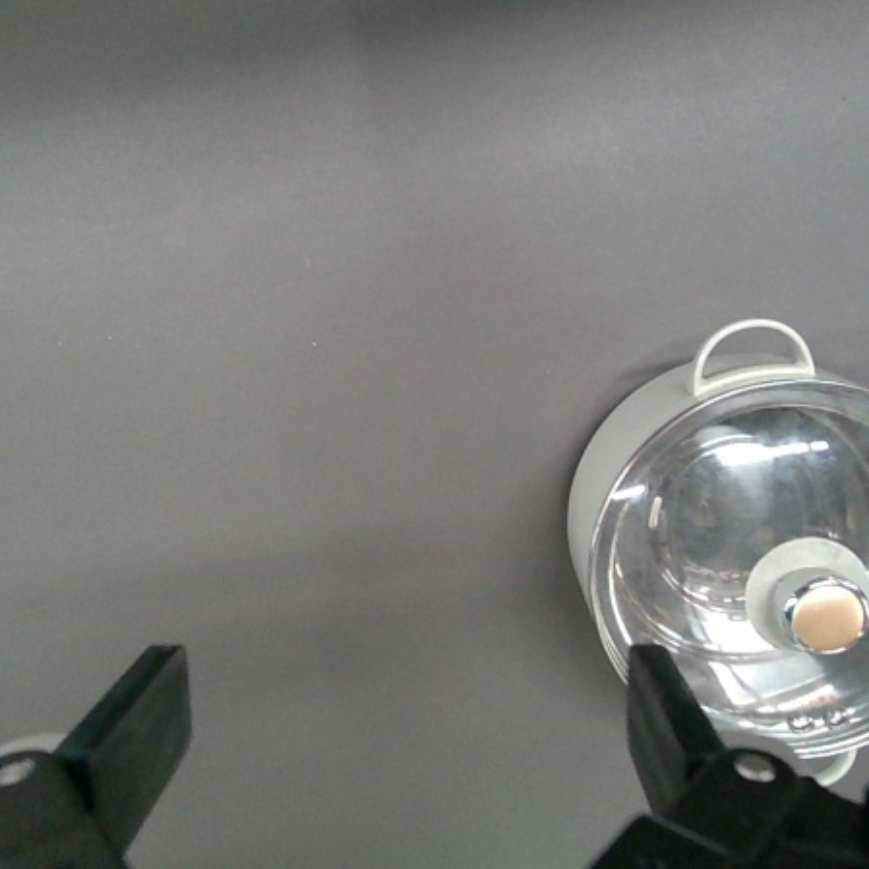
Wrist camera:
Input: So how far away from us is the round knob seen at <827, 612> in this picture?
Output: approximately 39.3 cm
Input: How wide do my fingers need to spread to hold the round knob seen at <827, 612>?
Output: approximately 4.3 cm
